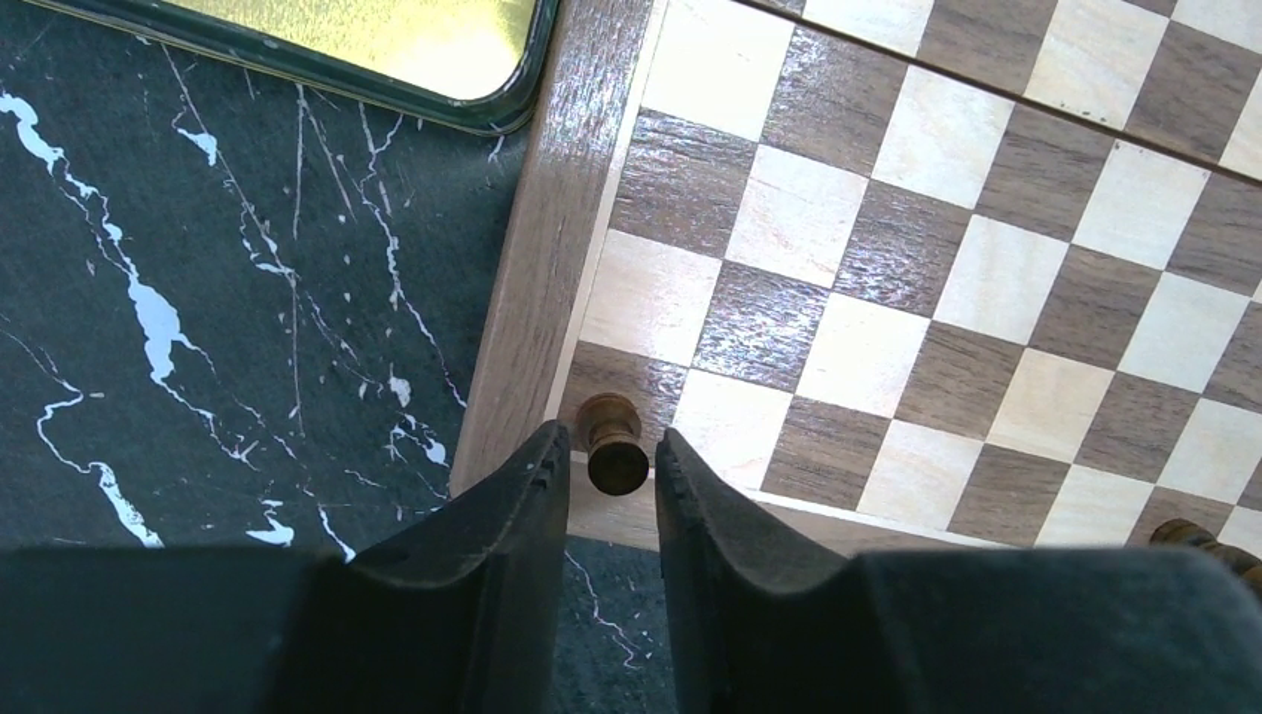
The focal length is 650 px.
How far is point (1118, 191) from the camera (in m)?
0.170
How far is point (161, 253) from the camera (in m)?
0.174
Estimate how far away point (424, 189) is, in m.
0.177
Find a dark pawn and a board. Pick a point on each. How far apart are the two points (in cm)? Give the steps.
Dark pawn: pixel (615, 464), depth: about 14.4 cm
Board: pixel (543, 283), depth: about 16.2 cm
Offset in the image plane: about 4.6 cm
Depth offset = 16.2 - 14.4 = 1.8 cm
Distance = sqrt(offset in the image plane^2 + depth offset^2) = sqrt(4.6^2 + 1.8^2) = 4.9 cm
